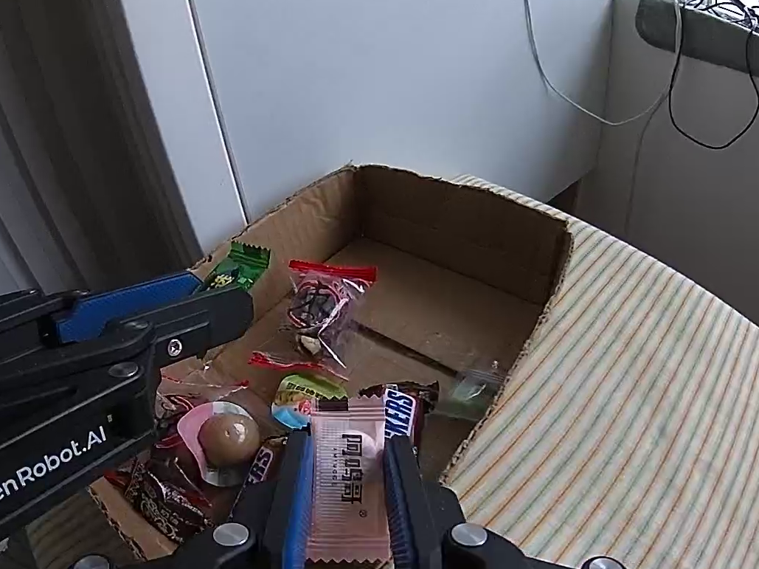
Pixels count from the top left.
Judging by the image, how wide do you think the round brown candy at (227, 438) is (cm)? I'd estimate 2.7 cm.
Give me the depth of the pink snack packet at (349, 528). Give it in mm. 118 mm, roughly.
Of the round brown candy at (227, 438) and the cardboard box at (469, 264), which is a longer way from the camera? The cardboard box is more distant.
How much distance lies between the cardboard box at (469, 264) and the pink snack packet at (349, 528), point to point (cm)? Best guess: 21.9 cm.
